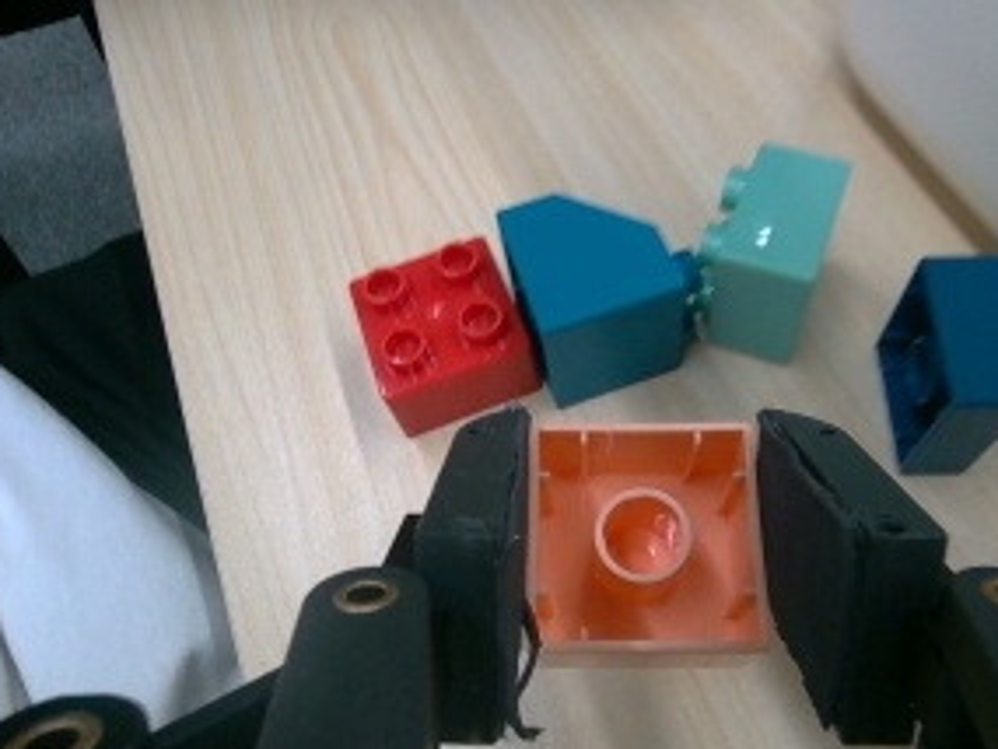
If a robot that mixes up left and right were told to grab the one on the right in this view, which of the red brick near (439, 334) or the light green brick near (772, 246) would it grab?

the red brick

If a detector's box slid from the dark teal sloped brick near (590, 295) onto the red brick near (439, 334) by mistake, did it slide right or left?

left

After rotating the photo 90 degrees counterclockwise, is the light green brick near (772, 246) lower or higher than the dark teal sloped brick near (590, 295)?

higher

